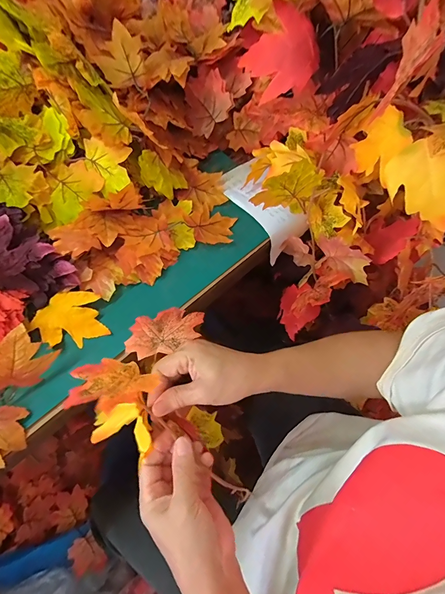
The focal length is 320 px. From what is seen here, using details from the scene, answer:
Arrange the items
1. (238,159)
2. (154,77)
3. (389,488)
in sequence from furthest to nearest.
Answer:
1. (238,159)
2. (154,77)
3. (389,488)

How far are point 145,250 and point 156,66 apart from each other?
28.8 cm

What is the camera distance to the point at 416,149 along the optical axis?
0.32 metres

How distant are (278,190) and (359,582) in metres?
0.40

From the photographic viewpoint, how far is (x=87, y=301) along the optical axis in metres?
0.41

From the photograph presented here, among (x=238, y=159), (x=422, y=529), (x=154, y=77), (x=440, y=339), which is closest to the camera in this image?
(x=422, y=529)

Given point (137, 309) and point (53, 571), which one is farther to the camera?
point (53, 571)

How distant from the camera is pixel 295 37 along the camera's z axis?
1.106ft

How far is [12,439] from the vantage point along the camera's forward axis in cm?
34.5

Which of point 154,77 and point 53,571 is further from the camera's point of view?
point 53,571

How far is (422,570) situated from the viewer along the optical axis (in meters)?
0.20

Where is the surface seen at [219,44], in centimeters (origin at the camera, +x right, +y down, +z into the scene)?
(-0.5, -40.2, 50.2)

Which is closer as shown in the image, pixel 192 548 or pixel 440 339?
pixel 192 548

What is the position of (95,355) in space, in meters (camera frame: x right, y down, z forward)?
(-0.163, 0.075, 0.404)

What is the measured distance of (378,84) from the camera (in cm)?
39.0

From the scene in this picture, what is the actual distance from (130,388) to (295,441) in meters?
0.31

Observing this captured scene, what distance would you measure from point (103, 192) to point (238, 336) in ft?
1.99

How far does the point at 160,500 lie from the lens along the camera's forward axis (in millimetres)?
284

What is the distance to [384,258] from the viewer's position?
46.5cm

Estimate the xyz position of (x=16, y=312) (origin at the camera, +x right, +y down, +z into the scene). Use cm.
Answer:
(-25.3, 1.8, 38.7)

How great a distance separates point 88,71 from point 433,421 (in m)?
0.55

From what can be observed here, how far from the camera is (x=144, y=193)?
50.0 centimetres

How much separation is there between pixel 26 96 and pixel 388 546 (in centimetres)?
64.8
